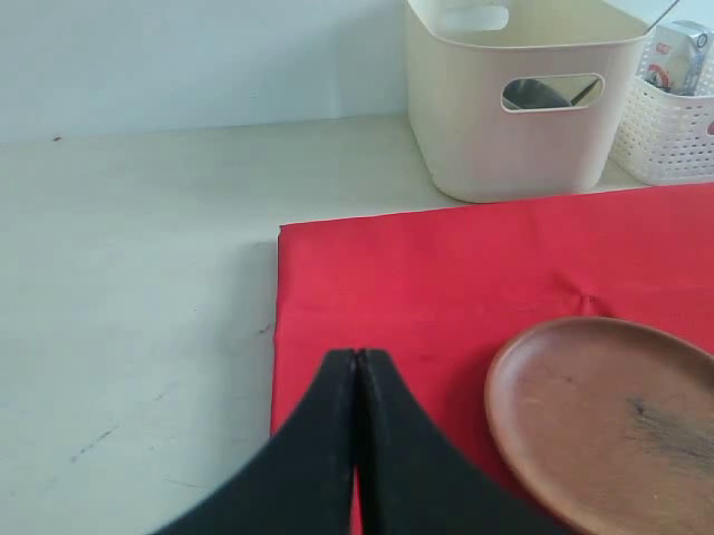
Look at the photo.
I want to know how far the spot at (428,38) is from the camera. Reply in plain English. Approximately 44.8 centimeters.
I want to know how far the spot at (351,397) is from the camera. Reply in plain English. Approximately 9.4 centimeters.
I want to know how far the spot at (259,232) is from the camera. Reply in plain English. Approximately 45.9 centimeters.
